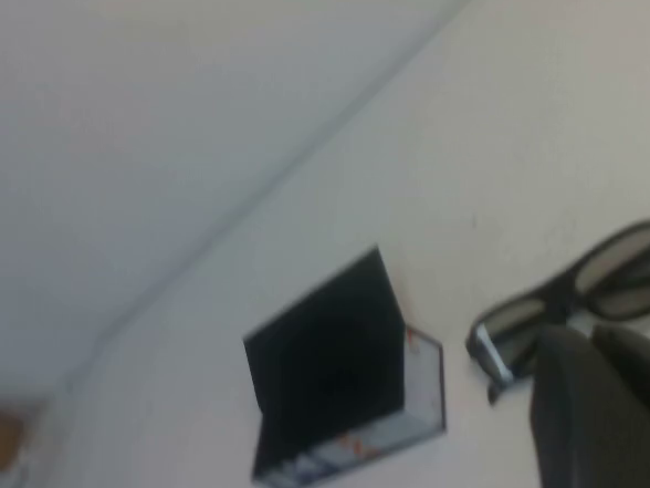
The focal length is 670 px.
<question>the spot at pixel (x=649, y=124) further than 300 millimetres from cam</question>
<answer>yep</answer>
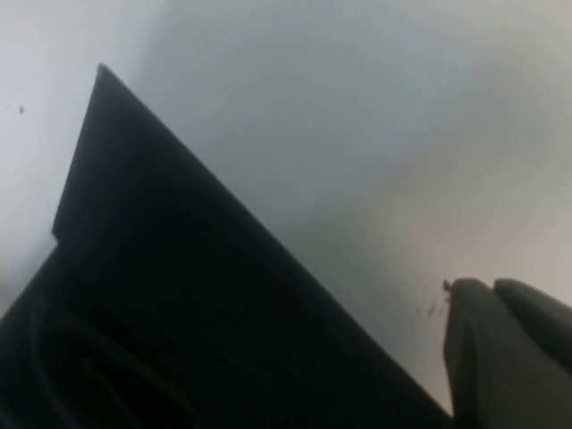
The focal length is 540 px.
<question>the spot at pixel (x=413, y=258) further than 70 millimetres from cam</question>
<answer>yep</answer>
